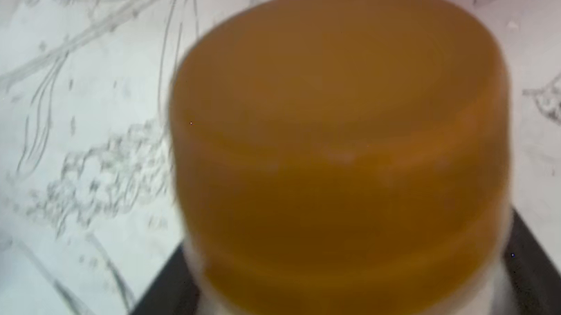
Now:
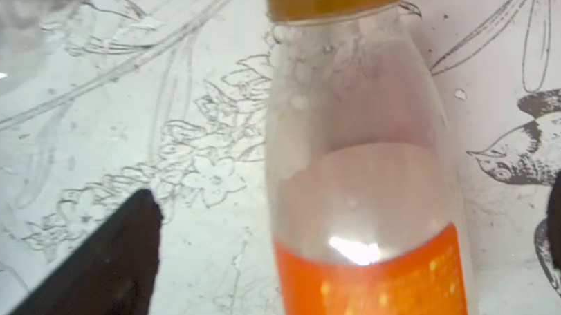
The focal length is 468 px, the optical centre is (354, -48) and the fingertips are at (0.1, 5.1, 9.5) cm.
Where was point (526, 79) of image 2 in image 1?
out of view
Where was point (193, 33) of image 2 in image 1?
out of view
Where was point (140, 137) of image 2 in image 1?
[145, 93]
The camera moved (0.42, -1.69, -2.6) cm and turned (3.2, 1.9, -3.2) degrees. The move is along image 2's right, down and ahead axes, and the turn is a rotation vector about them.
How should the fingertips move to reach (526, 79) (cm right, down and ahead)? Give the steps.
Same point in image 1: out of view, so can't triangulate
Depth ≈ 17.2 cm
Right of the camera ≈ 6.3 cm
Down from the camera ≈ 4.4 cm
Offset = (right, down, depth) - fingertips = (6.3, 4.4, 17.2) - (0.1, 5.1, 9.5) = (6.2, -0.7, 7.7) cm
Between the fingers? no
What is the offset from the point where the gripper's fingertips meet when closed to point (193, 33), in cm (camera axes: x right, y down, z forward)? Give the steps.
Same point in image 1: out of view, so can't triangulate
Depth ≈ 16.8 cm
Right of the camera ≈ -5.8 cm
Down from the camera ≈ 2.7 cm
Offset = (right, down, depth) - fingertips = (-5.8, 2.7, 16.8) - (0.1, 5.1, 9.5) = (-5.9, -2.4, 7.3) cm
Between the fingers? no
